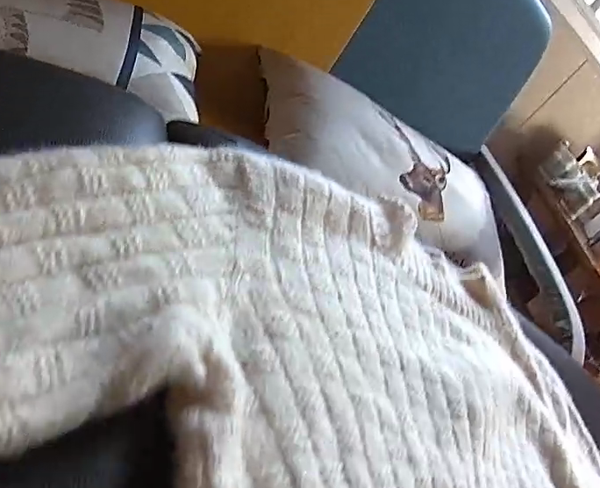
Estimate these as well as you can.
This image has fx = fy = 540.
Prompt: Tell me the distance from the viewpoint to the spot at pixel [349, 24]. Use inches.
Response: About 34.5 inches.

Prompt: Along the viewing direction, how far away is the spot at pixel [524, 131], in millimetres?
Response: Maybe 1448 millimetres.

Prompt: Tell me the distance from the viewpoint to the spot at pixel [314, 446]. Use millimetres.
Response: 201 millimetres.

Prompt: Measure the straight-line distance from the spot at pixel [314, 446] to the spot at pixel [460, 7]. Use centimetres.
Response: About 94.3 centimetres apart.

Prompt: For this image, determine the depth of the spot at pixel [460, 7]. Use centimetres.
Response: Roughly 91.6 centimetres.

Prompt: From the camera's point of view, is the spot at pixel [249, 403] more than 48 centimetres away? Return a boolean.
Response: False

